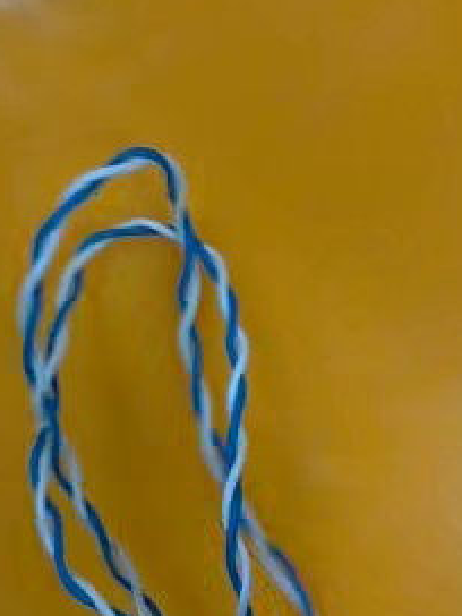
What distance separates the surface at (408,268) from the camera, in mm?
129
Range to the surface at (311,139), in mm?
128
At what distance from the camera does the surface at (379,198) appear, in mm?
128
